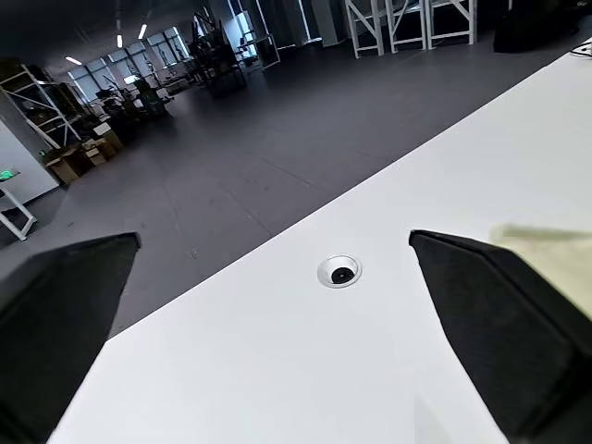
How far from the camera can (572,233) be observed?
32.8 centimetres

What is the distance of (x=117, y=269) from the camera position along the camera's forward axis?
8.6 cm

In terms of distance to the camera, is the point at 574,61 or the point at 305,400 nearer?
the point at 305,400

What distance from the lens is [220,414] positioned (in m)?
0.301

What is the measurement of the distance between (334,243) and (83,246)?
401mm

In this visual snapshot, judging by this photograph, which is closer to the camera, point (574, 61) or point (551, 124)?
point (551, 124)

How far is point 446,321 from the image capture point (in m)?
0.080

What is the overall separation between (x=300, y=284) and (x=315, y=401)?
16.3 cm

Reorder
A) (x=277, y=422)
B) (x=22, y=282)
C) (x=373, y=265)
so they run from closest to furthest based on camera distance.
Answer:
(x=22, y=282), (x=277, y=422), (x=373, y=265)

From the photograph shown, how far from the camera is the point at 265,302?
407mm

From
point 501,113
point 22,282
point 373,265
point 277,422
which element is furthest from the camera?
point 501,113

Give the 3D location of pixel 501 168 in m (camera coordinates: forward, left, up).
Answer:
(0.469, -0.344, 0.110)

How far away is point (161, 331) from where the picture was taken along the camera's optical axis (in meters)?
0.433

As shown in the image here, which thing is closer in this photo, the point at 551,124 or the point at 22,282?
the point at 22,282

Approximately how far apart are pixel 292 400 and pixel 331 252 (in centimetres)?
22.1

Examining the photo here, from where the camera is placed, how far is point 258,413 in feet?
0.949

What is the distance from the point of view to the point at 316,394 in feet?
0.930

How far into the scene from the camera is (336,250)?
0.443 metres

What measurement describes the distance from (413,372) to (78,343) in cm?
28.0

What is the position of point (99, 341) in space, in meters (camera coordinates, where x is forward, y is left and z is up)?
(0.077, 0.054, -0.029)

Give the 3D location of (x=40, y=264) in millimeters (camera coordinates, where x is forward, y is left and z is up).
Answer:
(63, 58, -7)

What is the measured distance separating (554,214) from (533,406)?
0.426 metres

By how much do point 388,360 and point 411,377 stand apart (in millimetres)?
25
